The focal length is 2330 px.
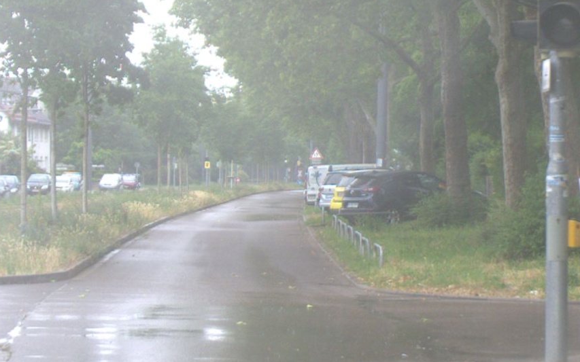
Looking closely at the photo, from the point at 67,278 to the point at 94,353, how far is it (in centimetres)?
109

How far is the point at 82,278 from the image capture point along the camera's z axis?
31.7 m

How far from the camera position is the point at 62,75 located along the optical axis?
37759mm

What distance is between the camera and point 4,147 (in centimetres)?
3181

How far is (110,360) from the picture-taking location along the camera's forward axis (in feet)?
104

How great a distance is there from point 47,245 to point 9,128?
305cm

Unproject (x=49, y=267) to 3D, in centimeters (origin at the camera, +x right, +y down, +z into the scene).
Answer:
(-334, 120, 3224)

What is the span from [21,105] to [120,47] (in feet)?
40.3

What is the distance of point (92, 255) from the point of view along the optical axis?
36.4 meters

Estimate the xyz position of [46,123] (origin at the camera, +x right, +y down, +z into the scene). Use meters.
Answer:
(-4.00, -0.94, 38.10)

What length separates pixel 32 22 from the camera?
37.5 metres

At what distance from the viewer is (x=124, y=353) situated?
1250 inches

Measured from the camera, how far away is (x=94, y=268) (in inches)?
1358

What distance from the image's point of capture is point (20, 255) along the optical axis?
31968 mm

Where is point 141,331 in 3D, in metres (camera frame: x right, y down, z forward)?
(-2.03, 2.05, 31.89)
